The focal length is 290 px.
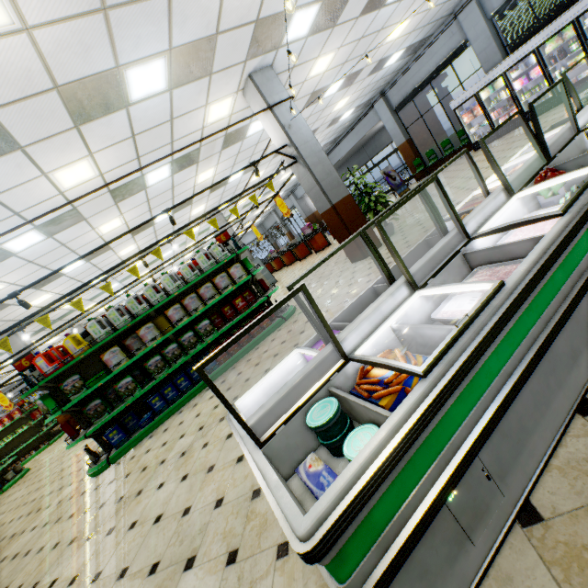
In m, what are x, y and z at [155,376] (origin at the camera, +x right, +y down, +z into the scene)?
(-2.70, 1.61, 5.74)

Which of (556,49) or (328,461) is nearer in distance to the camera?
(328,461)

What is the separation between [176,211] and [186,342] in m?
7.89

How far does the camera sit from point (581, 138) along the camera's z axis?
2.56m

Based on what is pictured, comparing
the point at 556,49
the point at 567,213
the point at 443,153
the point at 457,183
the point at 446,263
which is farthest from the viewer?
the point at 443,153

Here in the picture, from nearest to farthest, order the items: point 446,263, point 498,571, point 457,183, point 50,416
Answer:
point 498,571 < point 446,263 < point 50,416 < point 457,183

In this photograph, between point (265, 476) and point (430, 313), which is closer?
point (265, 476)

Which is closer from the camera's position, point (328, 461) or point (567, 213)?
point (328, 461)

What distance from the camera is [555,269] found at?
137cm

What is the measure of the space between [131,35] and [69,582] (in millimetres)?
6501

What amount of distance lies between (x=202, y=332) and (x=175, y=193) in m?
6.27

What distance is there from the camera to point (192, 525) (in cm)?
248

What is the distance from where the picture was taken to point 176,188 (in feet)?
32.4

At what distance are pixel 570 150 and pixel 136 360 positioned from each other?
7.17 m

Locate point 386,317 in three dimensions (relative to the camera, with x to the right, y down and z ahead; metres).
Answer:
(0.53, 0.14, 1.70)

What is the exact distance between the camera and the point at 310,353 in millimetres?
1914

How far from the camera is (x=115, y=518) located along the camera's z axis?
3.45m

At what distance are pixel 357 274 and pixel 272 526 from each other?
5233 mm

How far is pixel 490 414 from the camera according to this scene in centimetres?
111

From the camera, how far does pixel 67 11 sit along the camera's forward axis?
3332mm

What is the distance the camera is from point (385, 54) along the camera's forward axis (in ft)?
35.7

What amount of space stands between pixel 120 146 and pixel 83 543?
659cm

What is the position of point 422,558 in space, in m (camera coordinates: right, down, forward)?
(0.46, 0.95, 1.06)
